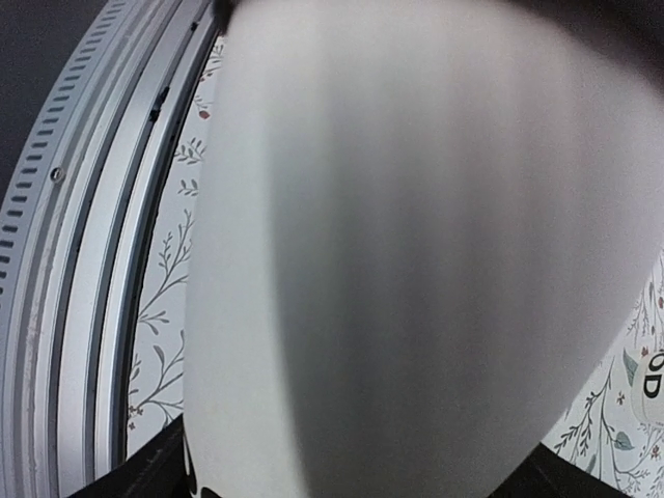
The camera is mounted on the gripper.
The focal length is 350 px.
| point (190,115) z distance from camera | 0.216 metres |
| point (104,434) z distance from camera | 0.153 metres |
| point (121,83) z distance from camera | 0.218 metres |
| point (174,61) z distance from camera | 0.229 metres |
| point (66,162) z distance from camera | 0.194 metres |
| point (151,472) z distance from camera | 0.062 metres |
